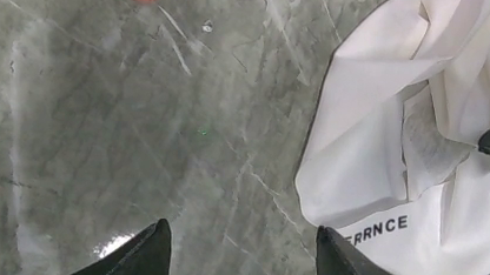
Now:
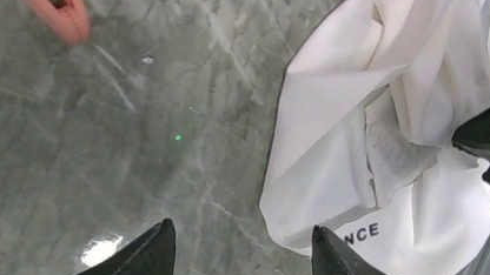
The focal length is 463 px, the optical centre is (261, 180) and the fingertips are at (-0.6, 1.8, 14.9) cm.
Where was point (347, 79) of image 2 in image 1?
[391, 67]
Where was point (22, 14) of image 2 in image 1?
out of view
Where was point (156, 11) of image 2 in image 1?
out of view
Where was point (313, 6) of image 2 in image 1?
out of view
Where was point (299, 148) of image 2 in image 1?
[340, 129]
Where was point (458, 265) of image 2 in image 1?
[483, 270]
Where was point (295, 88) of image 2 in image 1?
[340, 71]
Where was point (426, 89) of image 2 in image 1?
[467, 87]
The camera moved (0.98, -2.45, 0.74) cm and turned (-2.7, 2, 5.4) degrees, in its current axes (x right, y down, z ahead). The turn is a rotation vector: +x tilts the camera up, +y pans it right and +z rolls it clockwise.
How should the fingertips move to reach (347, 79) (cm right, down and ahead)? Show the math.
Match in image 1: (391, 67)
Lens distortion: small
With the camera's turn undone = (391, 67) rotated by (2.7, -2, -5.4) degrees = (363, 34)
Shift in y = 34 - 79 = -45 px
Pixels from centre = 34 - 180 = -146 px
Depth = (focal length * move down - pixels from centre * move ahead) / shift = (463 * (-2.45) - (-146) * 0.74) / (-45) = (-1134.35 - (-108.04)) / (-45) = -1026.31 / (-45) = 22.8 cm
Right of the camera = (x - centre x) * depth / focal length = (347 - 261) * 22.8 / 463 = 4.2 cm
Down from the camera = (y - centre y) * depth / focal length = (79 - 180) * 22.8 / 463 = -5.0 cm
Offset = (right, down, depth) - fingertips = (4.2, -5.0, 22.8) - (-0.6, 1.8, 14.9) = (4.8, -6.8, 7.9) cm
Would closing now pinch that exact spot? no
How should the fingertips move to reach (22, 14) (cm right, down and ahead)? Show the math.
Match in image 1: out of view, so can't triangulate
Estimated depth ~ 17.3 cm
Right of the camera = (x - centre x) * depth / focal length = (22 - 261) * 17.3 / 463 = -8.9 cm
Down from the camera = (y - centre y) * depth / focal length = (14 - 180) * 17.3 / 463 = -6.2 cm
Offset = (right, down, depth) - fingertips = (-8.9, -6.2, 17.3) - (-0.6, 1.8, 14.9) = (-8.3, -8.0, 2.4) cm
Would closing now pinch that exact spot? no
